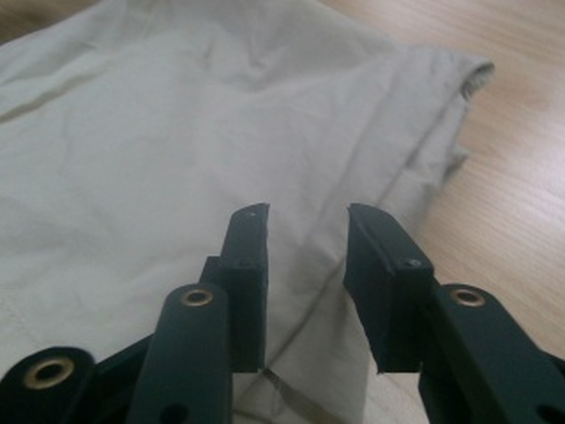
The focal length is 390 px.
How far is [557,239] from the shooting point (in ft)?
0.55

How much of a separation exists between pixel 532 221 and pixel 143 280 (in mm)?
166

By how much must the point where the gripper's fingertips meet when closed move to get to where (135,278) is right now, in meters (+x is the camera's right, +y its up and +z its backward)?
(-0.059, -0.017, -0.021)

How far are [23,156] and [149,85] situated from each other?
0.07m

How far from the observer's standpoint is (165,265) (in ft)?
0.45

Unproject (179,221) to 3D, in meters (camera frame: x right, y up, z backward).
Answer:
(-0.042, -0.004, -0.155)

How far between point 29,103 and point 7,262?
4.08 inches

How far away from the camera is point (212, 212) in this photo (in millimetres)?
158

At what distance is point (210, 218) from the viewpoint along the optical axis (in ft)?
0.51

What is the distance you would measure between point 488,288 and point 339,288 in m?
0.07

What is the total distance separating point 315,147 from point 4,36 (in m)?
0.22

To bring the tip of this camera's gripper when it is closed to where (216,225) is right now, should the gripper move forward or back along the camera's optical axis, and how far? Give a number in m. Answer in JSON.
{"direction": "forward", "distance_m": 0.039}

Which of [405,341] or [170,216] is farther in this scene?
[170,216]

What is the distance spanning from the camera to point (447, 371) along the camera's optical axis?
64 mm

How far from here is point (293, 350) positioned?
0.322ft

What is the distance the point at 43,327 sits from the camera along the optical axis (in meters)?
0.11

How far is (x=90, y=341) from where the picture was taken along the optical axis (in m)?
0.11

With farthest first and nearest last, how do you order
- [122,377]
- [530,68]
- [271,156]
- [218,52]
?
[530,68], [218,52], [271,156], [122,377]

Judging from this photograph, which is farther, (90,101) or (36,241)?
(90,101)

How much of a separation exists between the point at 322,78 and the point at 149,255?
0.414ft

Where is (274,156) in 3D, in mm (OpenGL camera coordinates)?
(-4, 25, -174)

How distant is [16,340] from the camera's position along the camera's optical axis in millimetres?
108

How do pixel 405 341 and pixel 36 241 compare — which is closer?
pixel 405 341

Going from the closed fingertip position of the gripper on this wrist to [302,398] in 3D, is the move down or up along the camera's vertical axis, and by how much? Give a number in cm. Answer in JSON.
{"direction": "down", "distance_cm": 3.9}

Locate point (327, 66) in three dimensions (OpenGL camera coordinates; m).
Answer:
(0.024, 0.077, -0.204)

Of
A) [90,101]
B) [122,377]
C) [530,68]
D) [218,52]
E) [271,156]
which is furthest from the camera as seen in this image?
[530,68]

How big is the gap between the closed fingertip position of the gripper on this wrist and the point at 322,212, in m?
0.03
